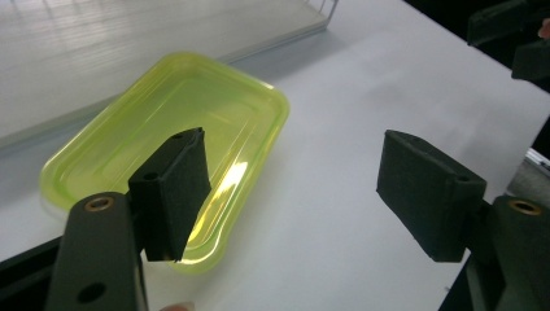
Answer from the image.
The actual distance between pixel x=30, y=161 and pixel x=160, y=96 is close to 4.1 inches.
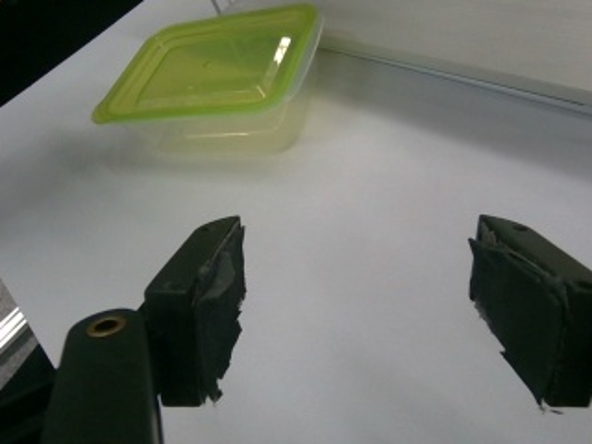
The actual distance between pixel x=587, y=52 and pixel x=302, y=163 is close to 7.1 inches.
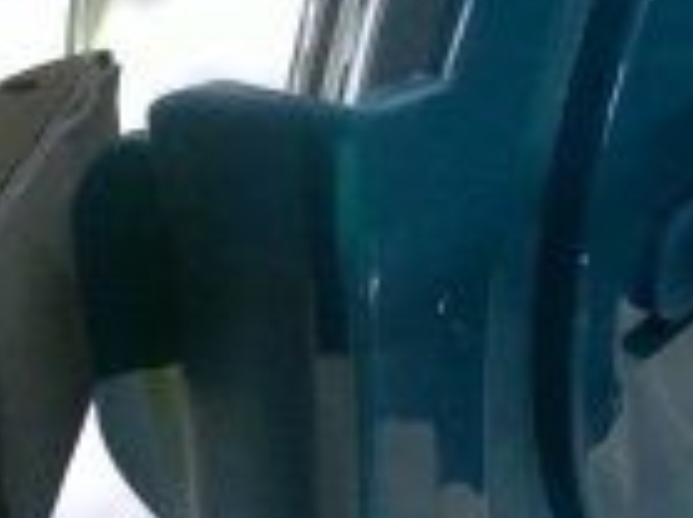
The actual distance between pixel x=77, y=390 and pixel x=535, y=271 is close to 1.6 inches.
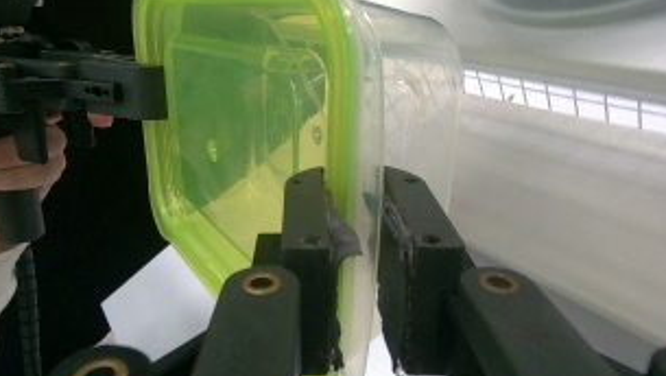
The actual distance between pixel x=562, y=226 and pixel x=132, y=173 is close to 43.8 inches.
